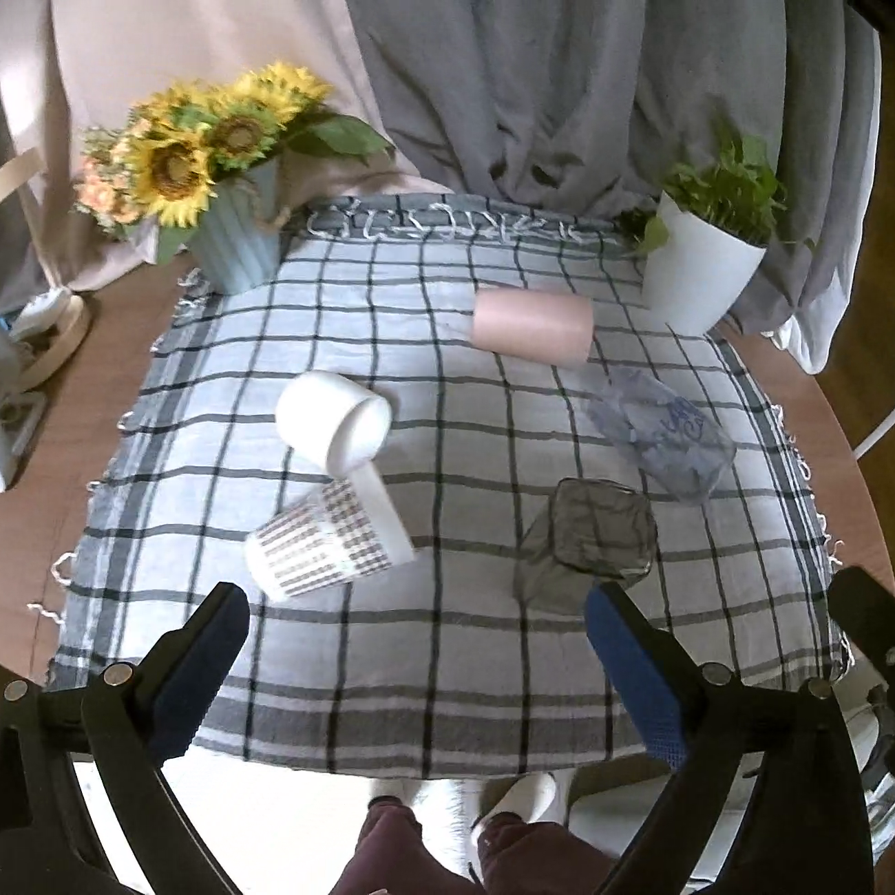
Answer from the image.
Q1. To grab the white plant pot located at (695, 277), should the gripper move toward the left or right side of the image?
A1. right

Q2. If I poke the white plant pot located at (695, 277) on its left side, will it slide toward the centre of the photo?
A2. no

